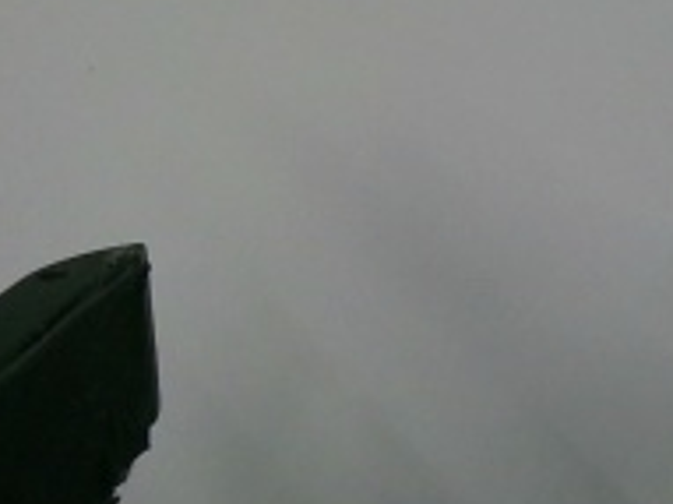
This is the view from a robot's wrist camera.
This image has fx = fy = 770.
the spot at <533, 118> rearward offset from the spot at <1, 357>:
102 mm.
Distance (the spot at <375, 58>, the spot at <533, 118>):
44 mm.
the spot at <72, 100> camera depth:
192 mm.
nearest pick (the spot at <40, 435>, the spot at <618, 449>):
The spot at <40, 435>.
